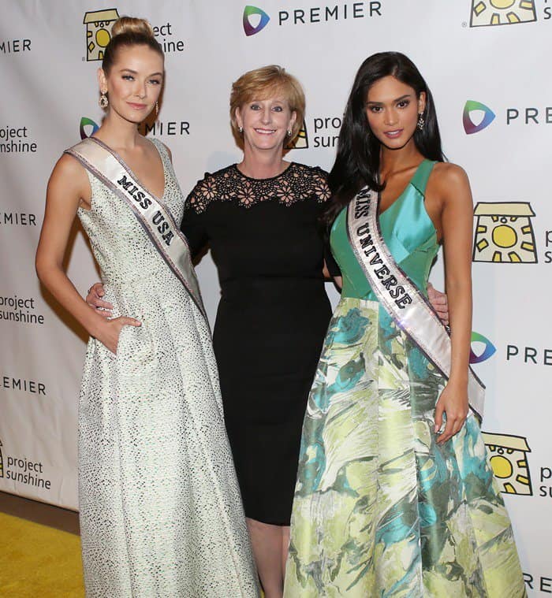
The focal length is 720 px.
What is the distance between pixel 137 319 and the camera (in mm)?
1826

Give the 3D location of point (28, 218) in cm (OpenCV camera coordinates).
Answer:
(-96, -31, 279)

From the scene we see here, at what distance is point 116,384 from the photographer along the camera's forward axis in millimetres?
1810

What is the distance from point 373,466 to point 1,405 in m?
1.93

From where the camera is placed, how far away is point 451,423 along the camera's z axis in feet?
5.39

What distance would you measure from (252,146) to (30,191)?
4.01 feet

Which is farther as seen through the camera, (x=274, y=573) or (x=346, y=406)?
(x=274, y=573)

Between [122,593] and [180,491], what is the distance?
31cm

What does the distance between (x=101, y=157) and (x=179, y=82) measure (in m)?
0.78

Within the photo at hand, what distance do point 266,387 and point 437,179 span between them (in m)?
0.71

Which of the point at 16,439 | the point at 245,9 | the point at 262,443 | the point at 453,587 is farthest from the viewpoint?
the point at 16,439

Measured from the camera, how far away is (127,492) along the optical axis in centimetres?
177

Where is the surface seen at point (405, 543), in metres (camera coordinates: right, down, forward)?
(0.30, 0.56, 1.64)

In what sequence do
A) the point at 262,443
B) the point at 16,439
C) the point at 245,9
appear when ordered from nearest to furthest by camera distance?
the point at 262,443 < the point at 245,9 < the point at 16,439

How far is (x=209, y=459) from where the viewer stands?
72.2 inches

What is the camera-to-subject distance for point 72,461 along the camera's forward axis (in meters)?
2.90

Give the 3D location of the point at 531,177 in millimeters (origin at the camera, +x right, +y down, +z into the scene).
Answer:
(707, -337, 1999)

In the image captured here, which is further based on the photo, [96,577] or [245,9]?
[245,9]

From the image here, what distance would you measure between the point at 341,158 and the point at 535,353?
795 mm

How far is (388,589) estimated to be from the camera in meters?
1.67

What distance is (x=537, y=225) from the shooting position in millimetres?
2012

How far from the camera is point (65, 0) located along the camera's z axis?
8.57 feet

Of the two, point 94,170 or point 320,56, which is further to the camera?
point 320,56
